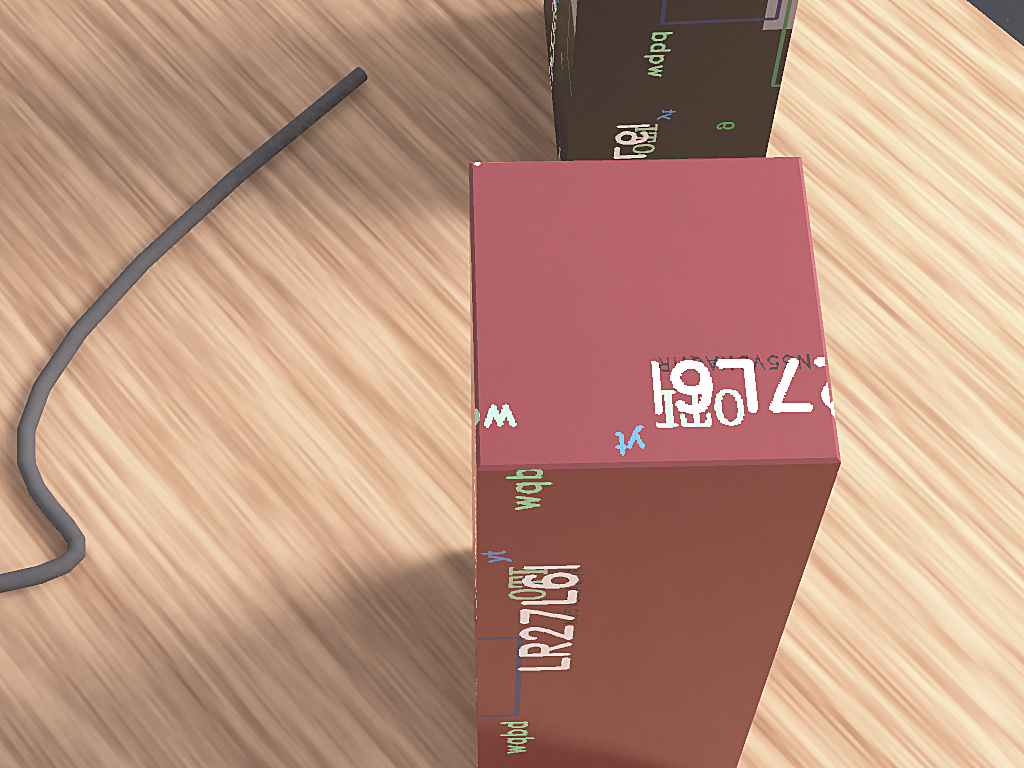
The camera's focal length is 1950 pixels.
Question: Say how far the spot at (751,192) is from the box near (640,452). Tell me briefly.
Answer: Roughly 66 mm.

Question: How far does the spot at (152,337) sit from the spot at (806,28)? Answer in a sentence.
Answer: The distance is about 248 mm.

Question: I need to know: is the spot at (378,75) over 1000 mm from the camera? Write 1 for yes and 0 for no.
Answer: 0

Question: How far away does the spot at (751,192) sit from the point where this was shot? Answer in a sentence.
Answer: The camera is 406 mm from the spot at (751,192).

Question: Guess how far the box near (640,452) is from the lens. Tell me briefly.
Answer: Maybe 375 mm.

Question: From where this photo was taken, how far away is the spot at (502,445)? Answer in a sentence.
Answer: I'd estimate 376 mm.

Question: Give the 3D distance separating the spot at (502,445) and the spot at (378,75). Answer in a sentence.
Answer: It's about 311 mm.

